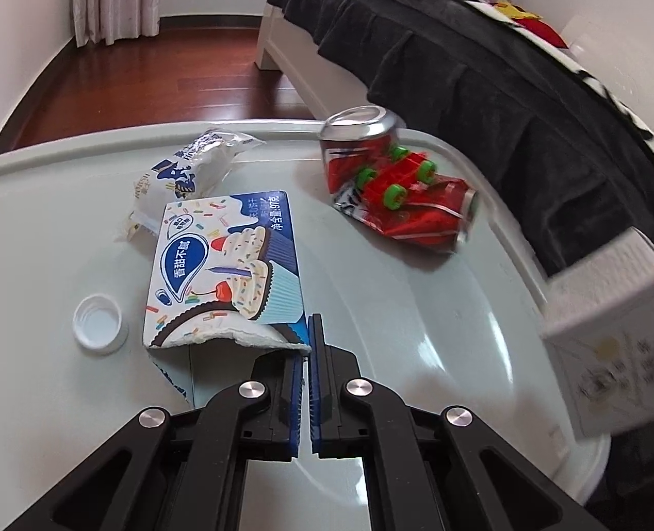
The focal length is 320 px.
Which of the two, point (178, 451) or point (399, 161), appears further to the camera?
point (399, 161)

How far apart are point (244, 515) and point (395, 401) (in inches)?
4.56

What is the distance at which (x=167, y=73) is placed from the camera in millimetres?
978

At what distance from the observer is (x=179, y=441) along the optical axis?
6.2 centimetres

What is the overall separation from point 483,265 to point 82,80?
4.907 feet

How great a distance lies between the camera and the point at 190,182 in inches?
7.13

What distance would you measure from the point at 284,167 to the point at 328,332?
14.8 cm

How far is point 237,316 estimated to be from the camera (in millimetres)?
93

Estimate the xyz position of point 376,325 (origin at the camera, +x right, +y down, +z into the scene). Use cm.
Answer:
(3.2, 3.9, 20.4)

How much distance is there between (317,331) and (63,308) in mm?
162

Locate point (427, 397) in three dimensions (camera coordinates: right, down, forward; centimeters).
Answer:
(6.5, 8.4, 18.5)

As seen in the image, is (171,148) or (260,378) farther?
(171,148)

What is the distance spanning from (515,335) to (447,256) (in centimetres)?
9.3

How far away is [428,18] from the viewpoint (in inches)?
14.16

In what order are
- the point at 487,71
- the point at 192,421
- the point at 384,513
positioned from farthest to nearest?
1. the point at 487,71
2. the point at 192,421
3. the point at 384,513

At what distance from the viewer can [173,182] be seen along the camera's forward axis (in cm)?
17.2

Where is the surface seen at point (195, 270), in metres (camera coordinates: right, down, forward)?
(-0.044, 0.002, 0.101)

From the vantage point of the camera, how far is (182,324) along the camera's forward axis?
8.9 centimetres

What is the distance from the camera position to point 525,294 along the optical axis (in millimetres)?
264

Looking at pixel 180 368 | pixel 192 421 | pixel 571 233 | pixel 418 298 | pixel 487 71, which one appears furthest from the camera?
pixel 487 71

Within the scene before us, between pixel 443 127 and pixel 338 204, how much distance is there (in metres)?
0.25

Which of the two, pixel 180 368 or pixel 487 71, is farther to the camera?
pixel 487 71

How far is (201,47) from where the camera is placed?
1189 mm
